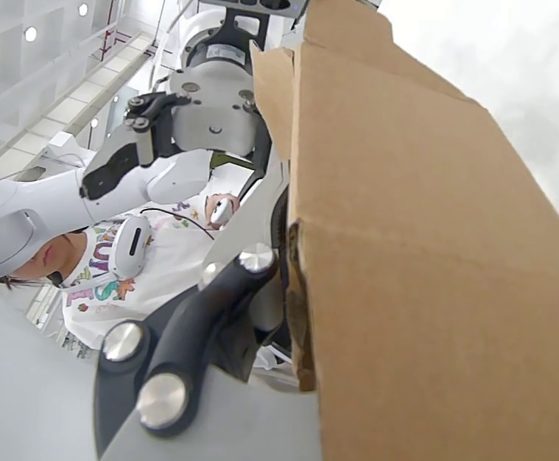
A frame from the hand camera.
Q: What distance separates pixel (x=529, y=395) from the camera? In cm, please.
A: ~6.6 centimetres
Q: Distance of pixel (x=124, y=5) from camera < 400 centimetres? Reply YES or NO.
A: NO
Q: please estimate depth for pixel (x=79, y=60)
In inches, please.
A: ~226.7 inches
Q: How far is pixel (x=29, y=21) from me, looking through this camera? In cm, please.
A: ~466.0 centimetres
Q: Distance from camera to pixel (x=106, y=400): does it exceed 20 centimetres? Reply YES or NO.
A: NO
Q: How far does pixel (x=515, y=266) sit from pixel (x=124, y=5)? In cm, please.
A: ~761.7 centimetres
